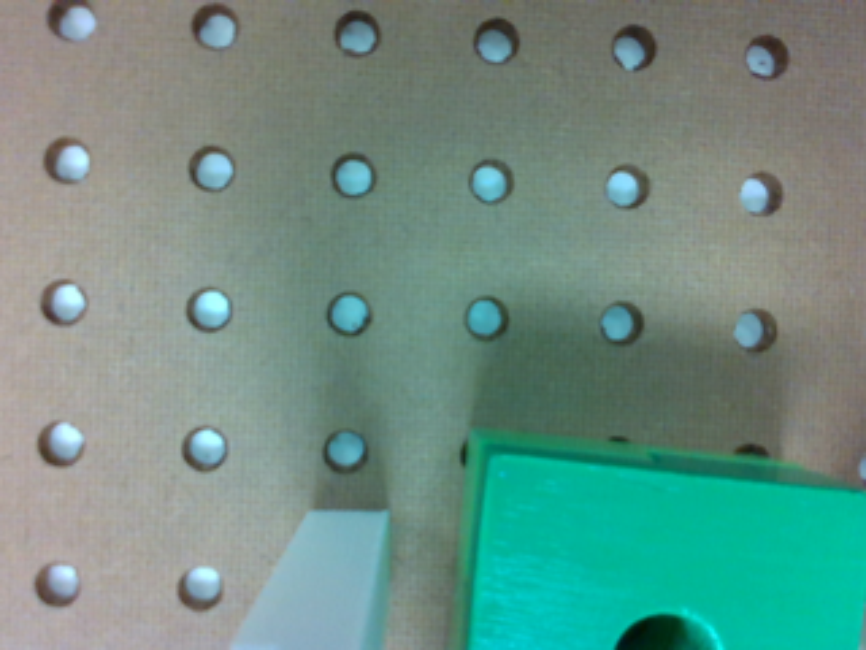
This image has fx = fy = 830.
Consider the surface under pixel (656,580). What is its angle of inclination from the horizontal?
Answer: 1°
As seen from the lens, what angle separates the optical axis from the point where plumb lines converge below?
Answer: 3°
